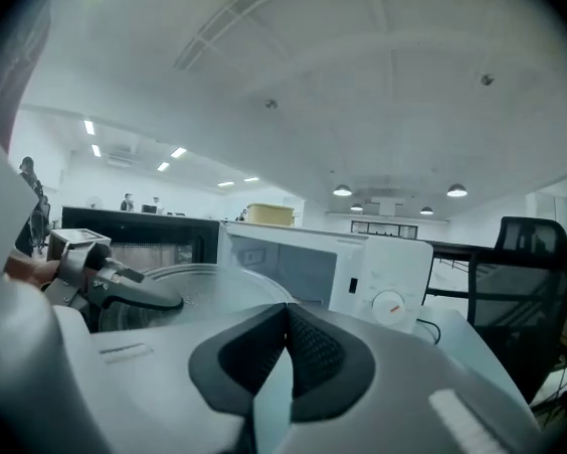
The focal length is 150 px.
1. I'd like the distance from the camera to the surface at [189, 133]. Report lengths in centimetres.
223.5 centimetres.
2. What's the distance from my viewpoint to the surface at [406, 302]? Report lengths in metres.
Estimated at 0.138 metres.
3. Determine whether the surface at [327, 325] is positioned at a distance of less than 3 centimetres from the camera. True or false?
false
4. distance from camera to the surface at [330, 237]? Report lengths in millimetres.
Approximately 235 millimetres.
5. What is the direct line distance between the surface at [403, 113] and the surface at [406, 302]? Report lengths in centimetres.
That's roughly 382.1 centimetres.
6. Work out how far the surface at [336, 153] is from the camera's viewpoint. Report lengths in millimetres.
It's 3815 millimetres away.
